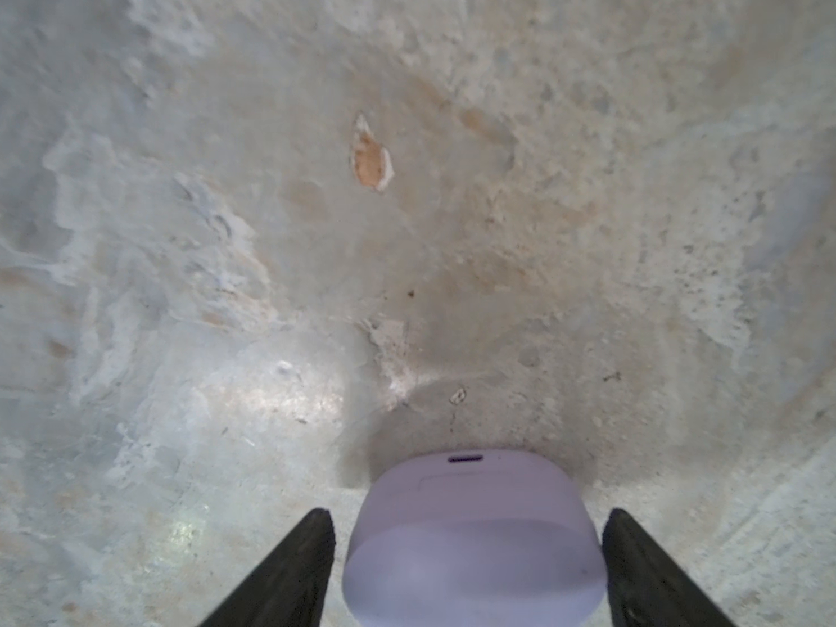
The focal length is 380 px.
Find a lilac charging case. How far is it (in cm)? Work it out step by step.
Location: (473, 548)
Endpoints: (351, 538), (597, 538)
Apparent span = 597 - 351 = 246 px
Real span ~ 5.2 cm
Depth = focal length * real span / apparent span = 380 * 5.2 / 246 = 8.0 cm
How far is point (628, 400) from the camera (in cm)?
9.5
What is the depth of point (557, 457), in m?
0.10
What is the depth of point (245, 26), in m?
0.07
